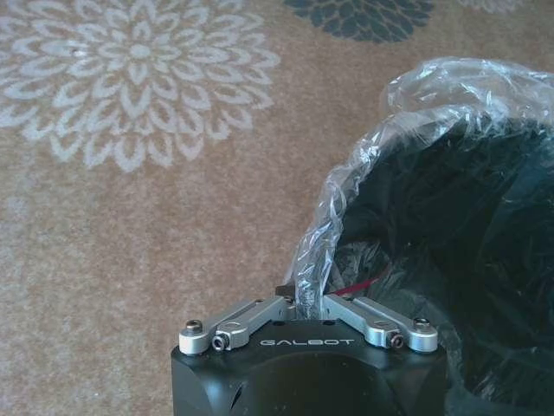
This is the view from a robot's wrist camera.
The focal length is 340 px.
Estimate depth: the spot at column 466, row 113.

Roughly 188 millimetres.

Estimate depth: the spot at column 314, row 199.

Roughly 492 millimetres.

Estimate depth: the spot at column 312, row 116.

Roughly 551 millimetres.

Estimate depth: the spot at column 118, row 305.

Roughly 392 millimetres.

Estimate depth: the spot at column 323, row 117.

Roughly 554 millimetres.

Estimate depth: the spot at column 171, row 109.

Roughly 511 millimetres.

